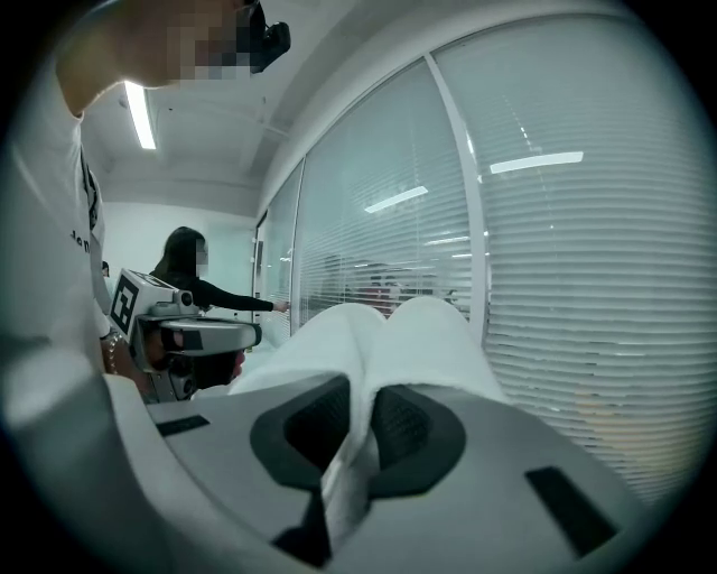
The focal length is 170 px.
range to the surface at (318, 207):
86 cm
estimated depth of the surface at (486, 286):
32 cm
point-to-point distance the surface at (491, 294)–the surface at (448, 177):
33 cm
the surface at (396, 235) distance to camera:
51 cm
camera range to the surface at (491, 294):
32 cm
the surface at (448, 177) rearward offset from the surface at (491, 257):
6 cm
